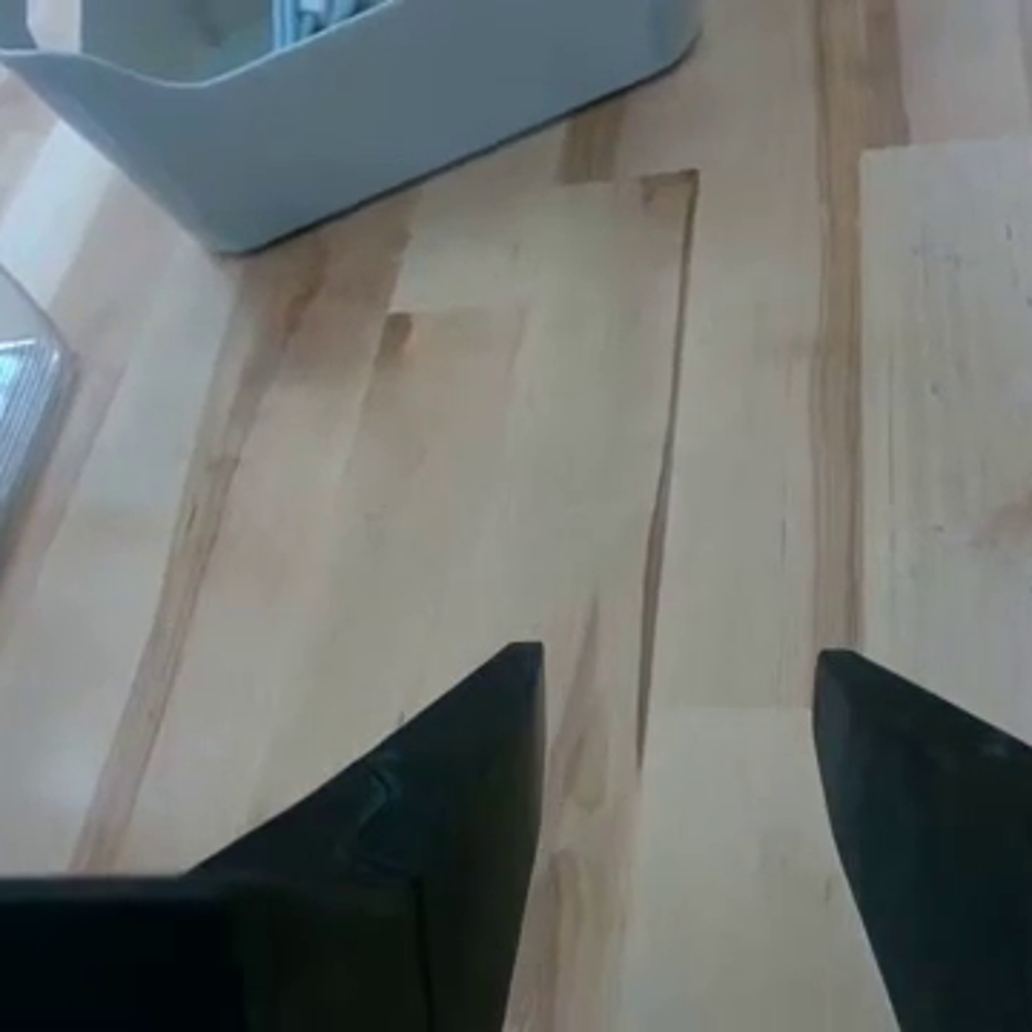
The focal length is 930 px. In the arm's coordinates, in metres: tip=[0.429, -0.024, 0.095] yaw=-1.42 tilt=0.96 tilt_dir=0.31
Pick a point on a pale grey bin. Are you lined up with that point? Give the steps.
Pale grey bin: at (259, 127)
Spot straight below the gripper: (745, 858)
Offset right in the image ≈ -0.113 m
Offset up in the image ≈ 0.188 m
Image right, in the arm's axes = (cos(yaw), sin(yaw)) = (cos(-1.42), sin(-1.42)) = (0.150, -0.989)
Image up, in the arm's axes = (-sin(yaw), cos(yaw)) = (0.989, 0.150)
Move = offset right × image right + offset up × image up = -0.113 × (0.150, -0.989) + 0.188 × (0.989, 0.150) = (0.169, 0.140) m
Target = tip + move = (0.429, -0.024) + (0.169, 0.140) = (0.598, 0.116) m
Distance to move = √(0.169² + 0.140²) = 0.219 m
Lined up (within 0.02 m)? 0.219 ≥ 0.02, so no
